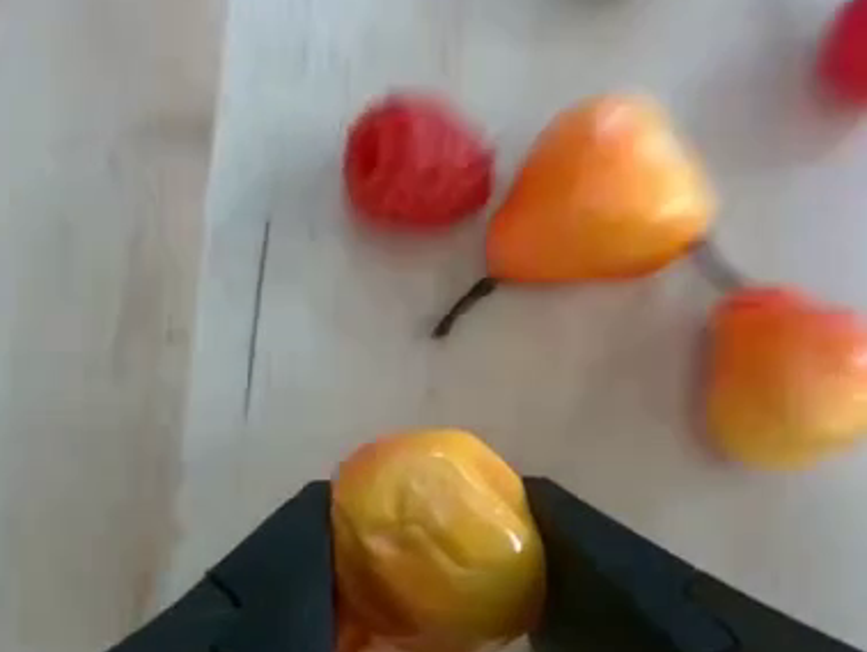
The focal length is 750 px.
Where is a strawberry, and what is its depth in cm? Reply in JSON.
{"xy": [418, 157], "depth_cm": 12.3}
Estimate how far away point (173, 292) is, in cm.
13.6
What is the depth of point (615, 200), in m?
0.117
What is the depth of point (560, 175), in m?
0.121
